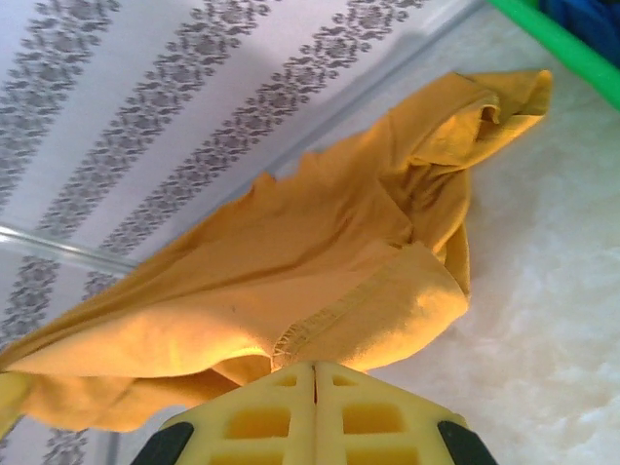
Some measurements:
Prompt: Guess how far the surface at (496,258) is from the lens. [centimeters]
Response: around 34.8 cm

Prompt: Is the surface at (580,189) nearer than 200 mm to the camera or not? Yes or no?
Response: no

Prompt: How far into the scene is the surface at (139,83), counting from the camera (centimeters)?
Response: around 55.1 cm

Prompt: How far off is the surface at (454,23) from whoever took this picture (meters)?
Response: around 0.484 m

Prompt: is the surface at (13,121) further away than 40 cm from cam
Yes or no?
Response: yes

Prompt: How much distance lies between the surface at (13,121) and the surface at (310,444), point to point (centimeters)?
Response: around 72.8 cm

